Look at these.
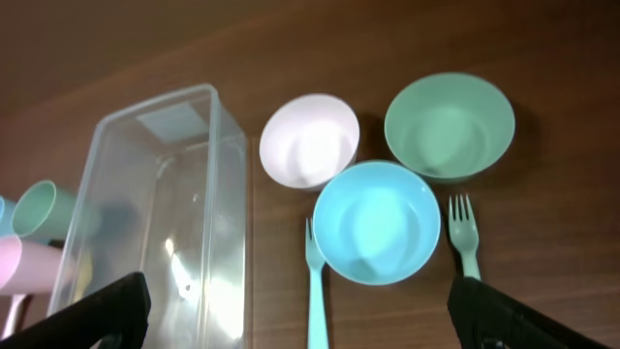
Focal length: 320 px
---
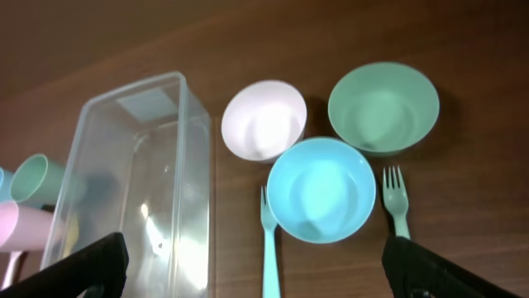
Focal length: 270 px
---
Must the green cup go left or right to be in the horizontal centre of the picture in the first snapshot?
right
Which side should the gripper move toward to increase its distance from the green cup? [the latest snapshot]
right
